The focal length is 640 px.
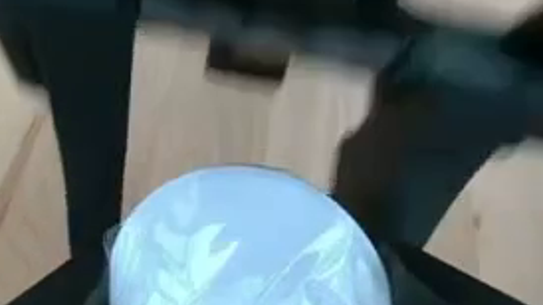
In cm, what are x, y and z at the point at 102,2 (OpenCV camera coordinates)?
(-3.4, -3.0, 12.4)

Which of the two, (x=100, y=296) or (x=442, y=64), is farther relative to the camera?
(x=442, y=64)

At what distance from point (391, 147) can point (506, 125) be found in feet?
0.080

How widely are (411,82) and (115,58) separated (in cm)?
6.3

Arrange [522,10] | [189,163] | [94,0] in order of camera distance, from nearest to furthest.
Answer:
[94,0], [189,163], [522,10]

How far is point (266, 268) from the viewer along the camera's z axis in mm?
102

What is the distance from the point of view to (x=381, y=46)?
0.156m

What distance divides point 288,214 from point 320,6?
0.191 ft

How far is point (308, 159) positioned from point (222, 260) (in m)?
0.183

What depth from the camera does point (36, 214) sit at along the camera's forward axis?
0.229m

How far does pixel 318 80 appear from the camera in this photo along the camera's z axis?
12.43 inches

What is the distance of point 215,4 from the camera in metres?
0.147

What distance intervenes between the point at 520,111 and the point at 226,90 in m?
0.169

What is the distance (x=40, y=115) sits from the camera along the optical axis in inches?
10.10

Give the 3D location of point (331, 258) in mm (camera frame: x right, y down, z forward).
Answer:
(9, 17, 105)

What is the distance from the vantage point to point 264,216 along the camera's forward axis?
0.108 metres

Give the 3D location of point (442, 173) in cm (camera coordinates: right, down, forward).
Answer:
(3.6, 0.5, 14.6)

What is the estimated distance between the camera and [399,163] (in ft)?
0.469

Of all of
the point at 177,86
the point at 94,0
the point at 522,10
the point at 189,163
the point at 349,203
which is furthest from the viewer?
the point at 522,10

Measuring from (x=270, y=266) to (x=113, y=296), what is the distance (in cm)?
2.5

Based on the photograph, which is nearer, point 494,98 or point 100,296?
point 100,296

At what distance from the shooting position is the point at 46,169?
0.242 metres

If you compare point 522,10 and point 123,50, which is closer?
point 123,50
